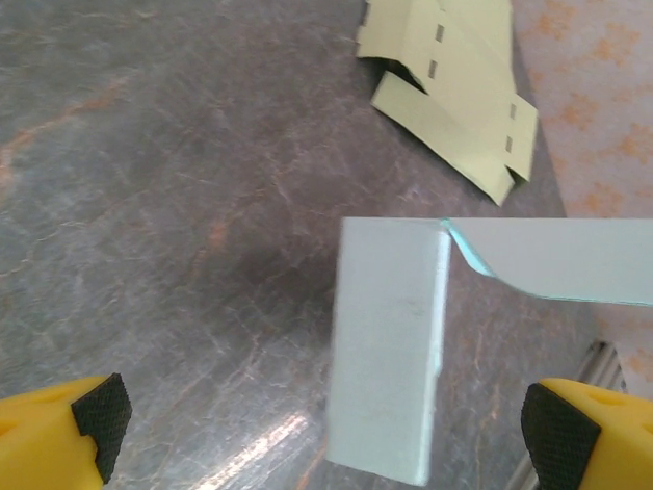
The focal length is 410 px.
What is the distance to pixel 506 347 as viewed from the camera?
472mm

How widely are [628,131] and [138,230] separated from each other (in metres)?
0.66

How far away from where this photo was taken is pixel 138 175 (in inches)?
9.22

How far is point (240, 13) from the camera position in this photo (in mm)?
293

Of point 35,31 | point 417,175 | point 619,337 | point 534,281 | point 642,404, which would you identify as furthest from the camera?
point 619,337

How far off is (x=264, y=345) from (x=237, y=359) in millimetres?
21

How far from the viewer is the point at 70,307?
0.20 meters

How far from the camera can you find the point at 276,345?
27.9 cm

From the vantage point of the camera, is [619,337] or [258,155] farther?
[619,337]

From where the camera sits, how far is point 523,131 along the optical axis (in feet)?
1.61

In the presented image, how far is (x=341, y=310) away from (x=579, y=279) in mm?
86

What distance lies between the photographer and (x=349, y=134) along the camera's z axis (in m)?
0.35

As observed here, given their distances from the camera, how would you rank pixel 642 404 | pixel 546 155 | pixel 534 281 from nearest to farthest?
pixel 642 404
pixel 534 281
pixel 546 155

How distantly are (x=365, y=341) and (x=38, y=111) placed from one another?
0.20 meters

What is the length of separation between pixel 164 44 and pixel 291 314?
195 millimetres

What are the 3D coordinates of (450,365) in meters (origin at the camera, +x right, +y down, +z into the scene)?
(0.121, 0.118, 0.400)

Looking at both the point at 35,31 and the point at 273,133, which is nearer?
the point at 35,31

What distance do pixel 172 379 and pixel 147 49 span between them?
19.8cm

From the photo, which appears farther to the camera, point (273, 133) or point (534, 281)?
point (273, 133)

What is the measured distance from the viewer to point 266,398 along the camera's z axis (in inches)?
10.59

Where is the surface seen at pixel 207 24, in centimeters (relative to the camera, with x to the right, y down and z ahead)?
(-8.1, -15.0, 27.4)

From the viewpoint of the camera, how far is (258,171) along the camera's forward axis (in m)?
0.29

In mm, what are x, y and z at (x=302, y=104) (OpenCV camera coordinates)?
(-19, -110, 319)
